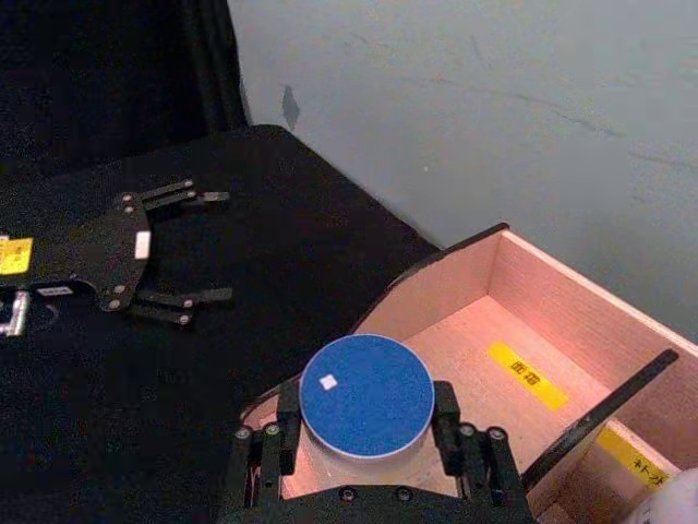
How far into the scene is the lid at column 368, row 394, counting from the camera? Roughly 14.8 centimeters from the viewpoint.
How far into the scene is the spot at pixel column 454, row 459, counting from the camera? Roughly 13.4 centimeters from the viewpoint.
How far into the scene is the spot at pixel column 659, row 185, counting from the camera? Roughly 25.6 centimeters from the viewpoint.
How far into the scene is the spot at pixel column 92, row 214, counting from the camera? Roughly 56.5 centimeters from the viewpoint.
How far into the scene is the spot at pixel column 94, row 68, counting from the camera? Roughly 69.9 centimeters from the viewpoint.
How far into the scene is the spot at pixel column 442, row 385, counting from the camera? Roughly 15.5 centimeters from the viewpoint.
